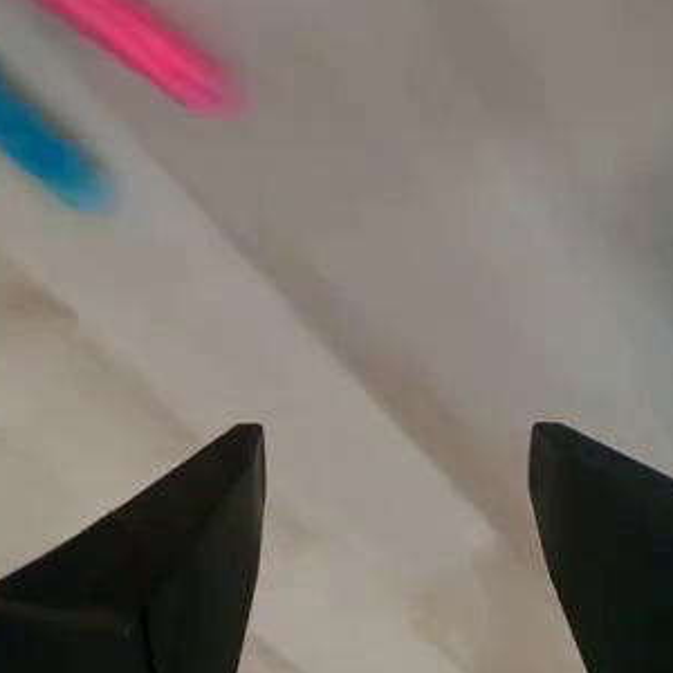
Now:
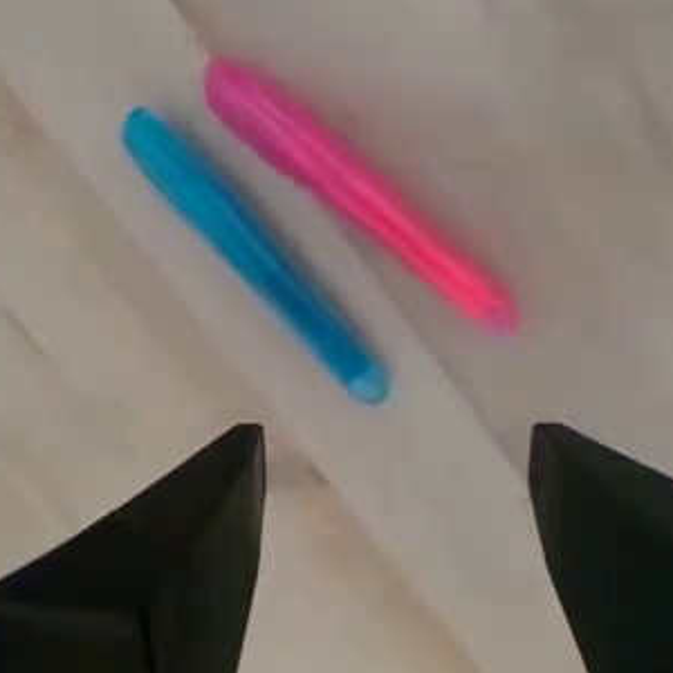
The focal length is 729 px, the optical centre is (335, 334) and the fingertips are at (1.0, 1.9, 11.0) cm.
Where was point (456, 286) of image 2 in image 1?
[160, 63]
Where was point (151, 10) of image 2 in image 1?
out of view
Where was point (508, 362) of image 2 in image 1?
[228, 143]
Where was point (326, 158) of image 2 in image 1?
out of view
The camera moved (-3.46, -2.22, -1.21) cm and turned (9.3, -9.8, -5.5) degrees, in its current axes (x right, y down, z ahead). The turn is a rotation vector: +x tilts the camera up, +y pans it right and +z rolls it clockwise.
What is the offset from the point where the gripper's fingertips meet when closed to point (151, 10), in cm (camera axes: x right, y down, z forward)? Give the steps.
In image 1: out of view, so can't triangulate
Estimated depth ≈ 16.1 cm
Right of the camera = (x − centre x) × depth ÷ focal length = (151 − 335) × 16.1 ÷ 729 = -4.1 cm
Down from the camera = (y − centre y) × depth ÷ focal length = (10 − 334) × 16.1 ÷ 729 = -7.2 cm
From the fingertips = (right, down, depth) − fingertips = (-4.1, -7.2, 16.1) − (1.0, 1.9, 11.0) = (-5.1, -9.1, 5.1) cm
Is that point where the fingertips would close? no
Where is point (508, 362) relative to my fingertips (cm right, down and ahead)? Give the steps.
In image 1: (228, 143)
Lens distortion: small
Without the rotation = (228, 143) rotated by (-9.3, 9.8, 5.5) degrees = (367, 263)
Disparity in x = 367 − 508 = -141 px
Pixels from centre = 367 − 335 = 32 px
Depth = (focal length × move right − pixels from centre × move ahead) ÷ disparity = (729 × (-3.46) − 32 × (-1.21)) ÷ (-141) = (-2522.34 − (-38.72)) ÷ (-141) = -2483.62 ÷ (-141) = 17.6 cm
Right of the camera = (x − centre x) × depth ÷ focal length = (508 − 335) × 17.6 ÷ 729 = 4.2 cm
Down from the camera = (y − centre y) × depth ÷ focal length = (362 − 334) × 17.6 ÷ 729 = 0.7 cm
From the fingertips = (right, down, depth) − fingertips = (4.2, 0.7, 17.6) − (1.0, 1.9, 11.0) = (3.2, -1.2, 6.6) cm
Is that point where the fingertips would close? no
